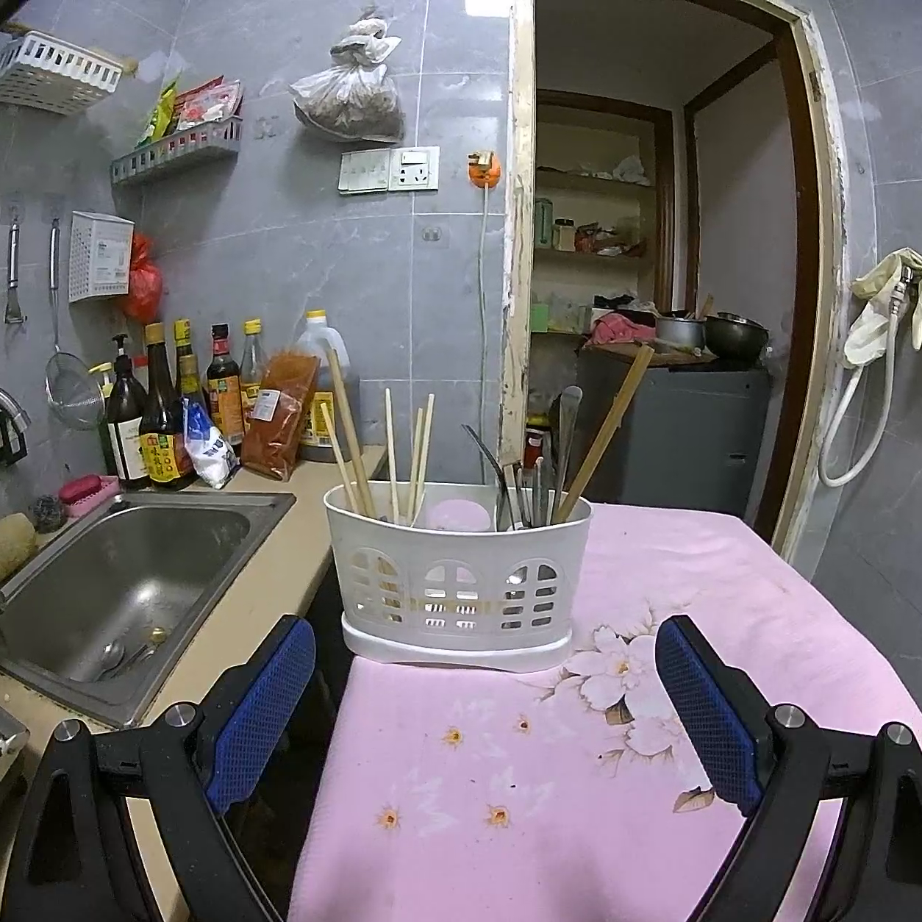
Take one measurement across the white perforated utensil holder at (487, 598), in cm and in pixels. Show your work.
True size ≈ 17.0 cm
Edge pixels: (338, 574), (575, 587)
Size in the image = √((575 − 338)² + (587 − 574)²) = 237 px
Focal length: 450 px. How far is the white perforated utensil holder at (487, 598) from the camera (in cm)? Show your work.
Depth = focal length × true size / size in the image = 450 × 17.0 / 237 = 32.3 cm
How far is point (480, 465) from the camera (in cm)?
82.6
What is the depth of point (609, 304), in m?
1.818
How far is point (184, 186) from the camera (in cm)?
57.3
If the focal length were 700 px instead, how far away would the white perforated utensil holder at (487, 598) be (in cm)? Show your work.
Depth = focal length × true size / size in the image = 700 × 17.0 / 237 = 50.2 cm
